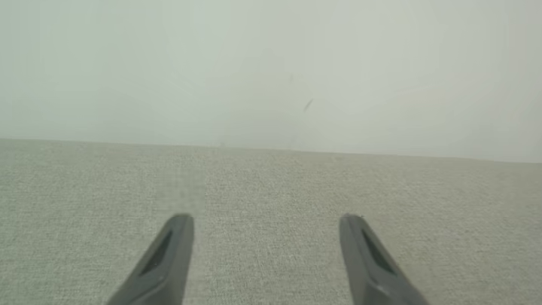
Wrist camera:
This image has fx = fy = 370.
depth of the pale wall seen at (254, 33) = 0.505 m
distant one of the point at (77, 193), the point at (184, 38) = the point at (184, 38)
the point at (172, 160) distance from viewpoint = 0.316 m
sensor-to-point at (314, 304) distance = 0.181 m
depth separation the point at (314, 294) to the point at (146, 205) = 0.050 m
